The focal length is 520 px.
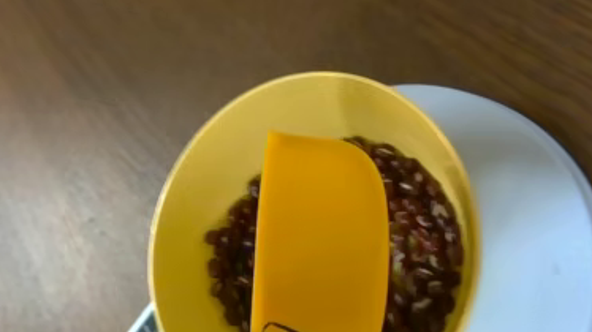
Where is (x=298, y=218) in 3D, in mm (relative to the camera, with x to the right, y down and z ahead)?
(0, 11, 111)

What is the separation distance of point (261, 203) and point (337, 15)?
7.77 inches

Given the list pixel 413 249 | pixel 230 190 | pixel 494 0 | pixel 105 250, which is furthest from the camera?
pixel 105 250

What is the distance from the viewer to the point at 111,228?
1.048 ft

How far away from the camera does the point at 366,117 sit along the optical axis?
0.19 metres

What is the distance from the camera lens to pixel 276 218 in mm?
109

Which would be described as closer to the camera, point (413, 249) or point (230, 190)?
point (413, 249)

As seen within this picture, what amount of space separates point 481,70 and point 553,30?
1.29 inches

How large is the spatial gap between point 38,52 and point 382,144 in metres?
0.33

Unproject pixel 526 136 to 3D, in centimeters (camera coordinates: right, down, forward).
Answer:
(8.2, -1.0, 18.9)

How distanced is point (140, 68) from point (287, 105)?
186mm

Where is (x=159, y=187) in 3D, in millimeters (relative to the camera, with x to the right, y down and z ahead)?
(-84, 13, 310)

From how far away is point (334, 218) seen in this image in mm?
113

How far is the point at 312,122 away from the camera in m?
0.20

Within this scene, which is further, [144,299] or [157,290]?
[144,299]

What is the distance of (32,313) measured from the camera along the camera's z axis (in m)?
0.33

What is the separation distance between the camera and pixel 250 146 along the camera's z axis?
209 mm

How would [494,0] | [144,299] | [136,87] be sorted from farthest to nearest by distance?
1. [136,87]
2. [144,299]
3. [494,0]

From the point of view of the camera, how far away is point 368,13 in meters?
0.28

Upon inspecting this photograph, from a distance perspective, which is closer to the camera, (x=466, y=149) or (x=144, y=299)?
(x=466, y=149)

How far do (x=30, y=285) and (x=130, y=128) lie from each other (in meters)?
0.13

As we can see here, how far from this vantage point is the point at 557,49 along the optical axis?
23.0 centimetres

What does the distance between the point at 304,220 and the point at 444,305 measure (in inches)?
3.45
